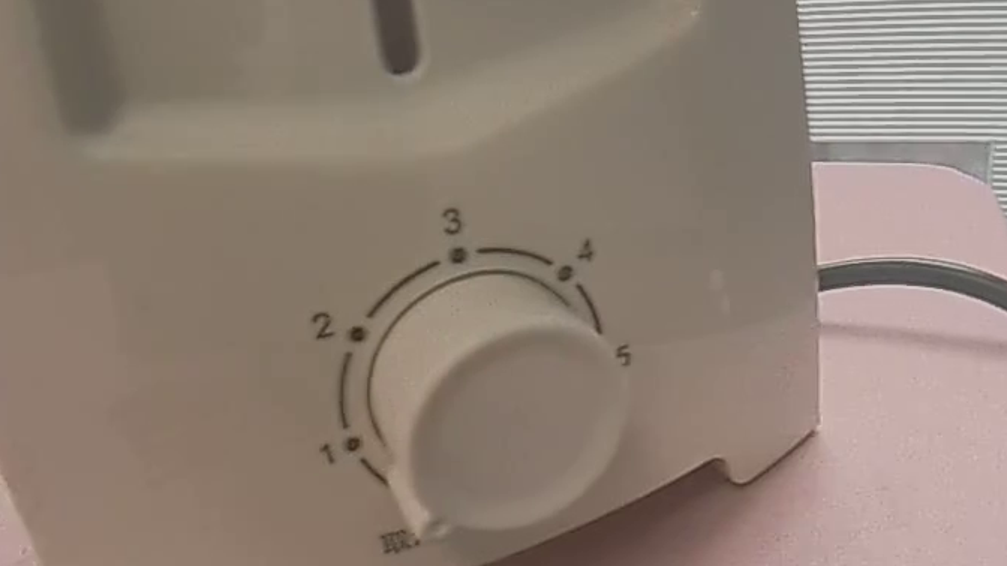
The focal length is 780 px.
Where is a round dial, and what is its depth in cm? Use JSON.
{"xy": [487, 411], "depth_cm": 8.5}
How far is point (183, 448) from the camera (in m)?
0.086
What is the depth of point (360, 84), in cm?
8.6
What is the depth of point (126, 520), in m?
0.088
